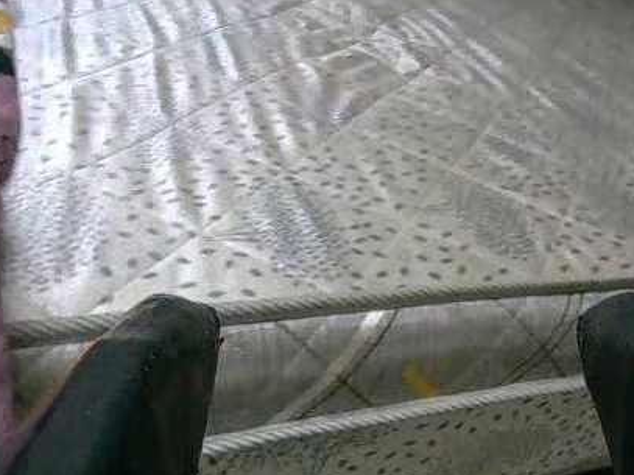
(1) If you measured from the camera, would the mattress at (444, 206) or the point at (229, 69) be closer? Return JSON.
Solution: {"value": "mattress at (444, 206)"}
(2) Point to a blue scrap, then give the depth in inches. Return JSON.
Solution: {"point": null, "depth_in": null}
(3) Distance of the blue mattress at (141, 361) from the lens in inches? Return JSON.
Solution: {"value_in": null}
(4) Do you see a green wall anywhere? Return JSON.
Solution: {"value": false}
